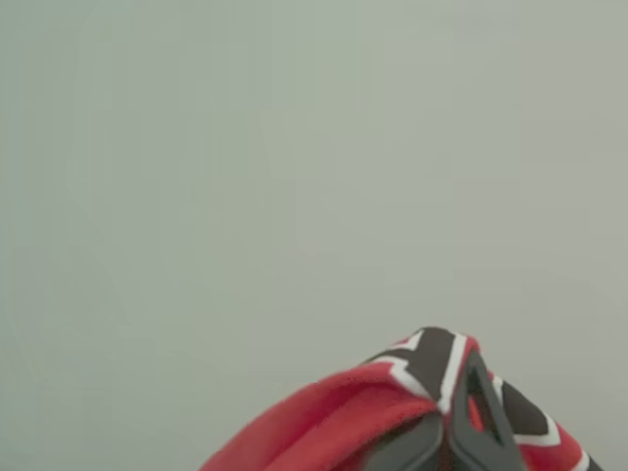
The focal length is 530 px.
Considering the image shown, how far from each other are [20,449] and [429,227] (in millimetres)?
396

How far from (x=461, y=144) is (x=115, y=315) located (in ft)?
1.120

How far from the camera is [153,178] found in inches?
18.23

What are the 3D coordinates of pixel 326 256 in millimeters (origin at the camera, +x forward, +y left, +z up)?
(496, -11, -19)

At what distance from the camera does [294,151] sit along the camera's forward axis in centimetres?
48.3

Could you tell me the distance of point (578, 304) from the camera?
561 mm

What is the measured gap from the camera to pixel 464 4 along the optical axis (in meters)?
0.500

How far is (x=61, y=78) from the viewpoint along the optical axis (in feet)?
1.463

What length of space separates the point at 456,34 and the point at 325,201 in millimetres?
198

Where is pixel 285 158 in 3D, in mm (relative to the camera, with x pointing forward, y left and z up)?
(481, 22, 64)

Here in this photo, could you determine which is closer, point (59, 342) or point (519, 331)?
point (59, 342)

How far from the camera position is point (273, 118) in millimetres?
477

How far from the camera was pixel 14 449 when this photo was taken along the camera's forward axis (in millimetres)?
458

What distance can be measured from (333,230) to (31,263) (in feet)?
0.757

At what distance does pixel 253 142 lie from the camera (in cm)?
47.5

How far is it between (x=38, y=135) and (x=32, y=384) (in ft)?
0.622

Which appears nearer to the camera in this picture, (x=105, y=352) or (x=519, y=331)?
(x=105, y=352)

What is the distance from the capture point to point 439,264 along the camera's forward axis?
51.9 centimetres

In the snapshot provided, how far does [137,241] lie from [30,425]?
0.172 meters

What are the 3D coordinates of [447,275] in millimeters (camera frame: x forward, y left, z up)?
(523, -133, -38)
